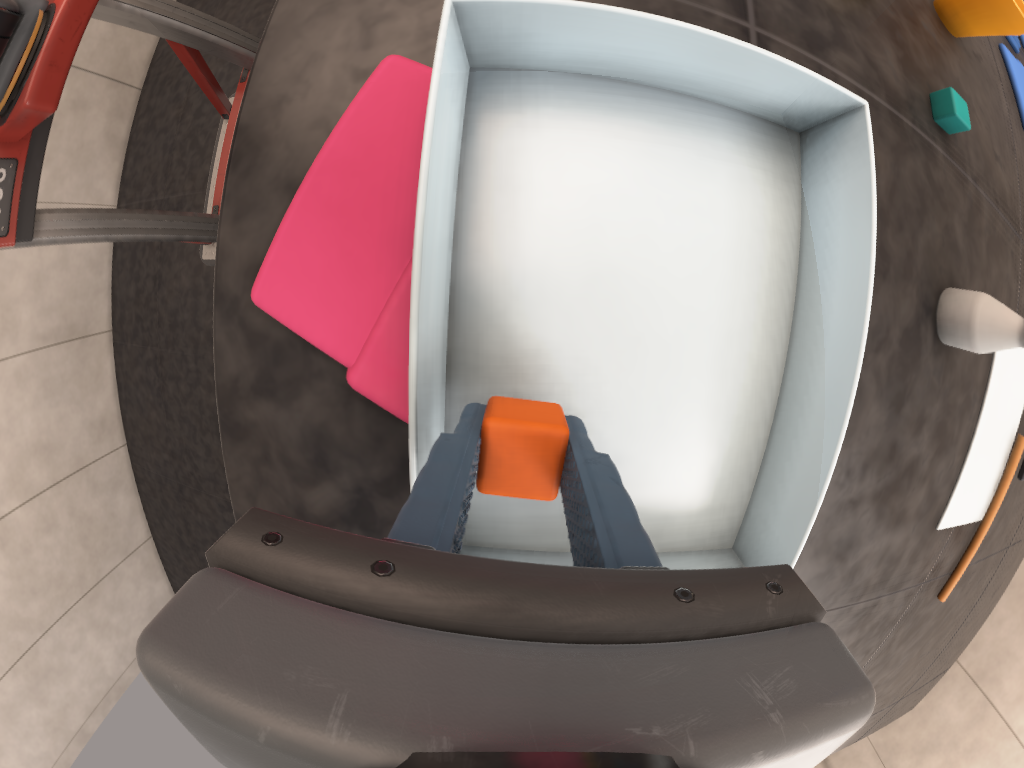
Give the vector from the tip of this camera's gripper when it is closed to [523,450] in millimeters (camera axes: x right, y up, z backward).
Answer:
(0, -4, 38)

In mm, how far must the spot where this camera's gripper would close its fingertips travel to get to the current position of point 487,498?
72

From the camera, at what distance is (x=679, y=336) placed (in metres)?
0.223

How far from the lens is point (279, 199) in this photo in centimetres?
23.1

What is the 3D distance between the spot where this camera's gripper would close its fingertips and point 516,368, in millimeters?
41

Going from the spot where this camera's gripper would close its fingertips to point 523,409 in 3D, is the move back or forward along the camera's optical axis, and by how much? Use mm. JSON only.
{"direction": "back", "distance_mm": 24}

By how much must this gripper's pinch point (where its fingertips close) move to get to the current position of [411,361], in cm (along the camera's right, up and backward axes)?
(-4.6, 3.4, 4.6)

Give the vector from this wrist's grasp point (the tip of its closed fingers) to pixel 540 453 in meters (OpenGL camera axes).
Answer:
(0.007, -0.005, 0.038)

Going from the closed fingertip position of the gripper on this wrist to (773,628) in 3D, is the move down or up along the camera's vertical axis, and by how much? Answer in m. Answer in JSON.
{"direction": "down", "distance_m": 0.024}

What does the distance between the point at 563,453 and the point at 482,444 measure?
0.035 m

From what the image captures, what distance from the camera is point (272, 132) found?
217 mm

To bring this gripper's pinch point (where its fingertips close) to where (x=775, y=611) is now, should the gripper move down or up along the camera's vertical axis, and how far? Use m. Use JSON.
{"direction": "down", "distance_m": 0.022}

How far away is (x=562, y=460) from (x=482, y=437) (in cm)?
3.6

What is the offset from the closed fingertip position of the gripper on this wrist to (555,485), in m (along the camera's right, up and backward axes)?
(0.014, -0.021, 0.034)

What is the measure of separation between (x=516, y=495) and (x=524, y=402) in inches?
1.78

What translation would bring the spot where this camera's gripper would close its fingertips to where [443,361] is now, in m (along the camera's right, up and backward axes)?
(-0.043, 0.037, -0.015)

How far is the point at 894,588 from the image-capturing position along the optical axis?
326mm

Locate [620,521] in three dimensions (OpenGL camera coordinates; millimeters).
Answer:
(32, -41, -111)

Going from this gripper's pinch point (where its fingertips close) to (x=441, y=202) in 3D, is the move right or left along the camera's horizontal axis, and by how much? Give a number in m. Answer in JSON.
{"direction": "left", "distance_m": 0.038}

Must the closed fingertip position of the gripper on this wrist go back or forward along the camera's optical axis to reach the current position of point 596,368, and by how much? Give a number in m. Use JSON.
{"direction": "forward", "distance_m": 0.023}
